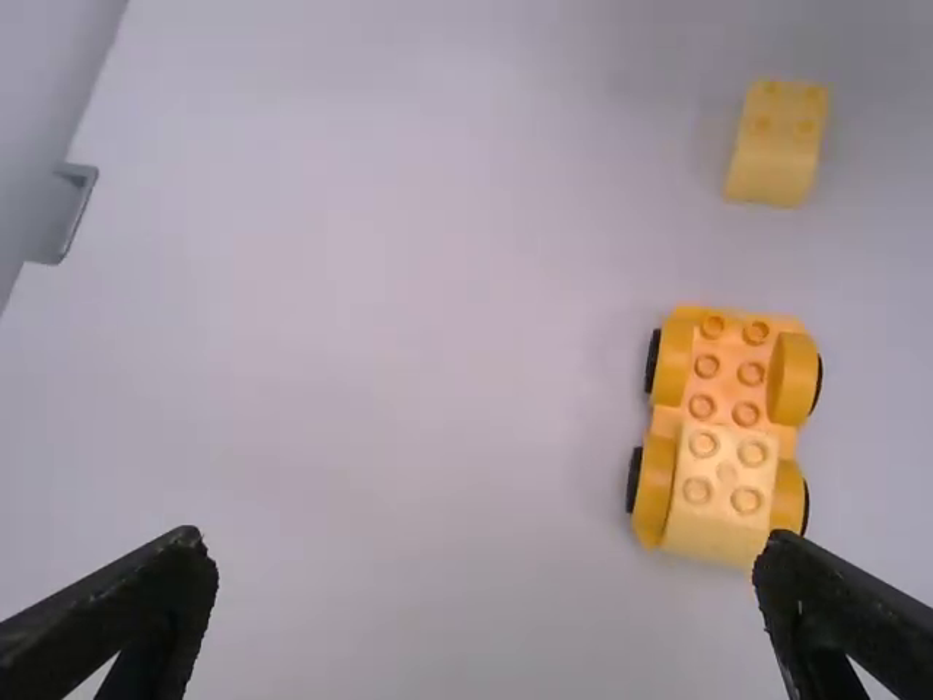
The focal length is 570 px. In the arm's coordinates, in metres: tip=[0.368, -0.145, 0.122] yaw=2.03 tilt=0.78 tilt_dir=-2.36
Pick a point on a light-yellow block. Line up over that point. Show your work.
Light-yellow block: pixel (725, 489)
Going straight down, the gripper lands at: (591, 533)
Offset right in the image ≈ 0.051 m
Offset up in the image ≈ 0.015 m
Image right, in the arm's axes = (cos(yaw), sin(yaw)) = (cos(2.03), sin(2.03)) = (-0.443, 0.896)
Image up, in the arm's axes = (-sin(yaw), cos(yaw)) = (-0.896, -0.443)
Move = offset right * image right + offset up * image up = 0.051 * (-0.443, 0.896) + 0.015 * (-0.896, -0.443) = (-0.036, 0.039) m
Target = tip + move = (0.368, -0.145) + (-0.036, 0.039) = (0.332, -0.106) m
Length of the move = sqrt((-0.036)^2 + 0.039^2) = 0.053 m
Lined up before the move (within 0.02 m)? 0.053 >= 0.02, so no
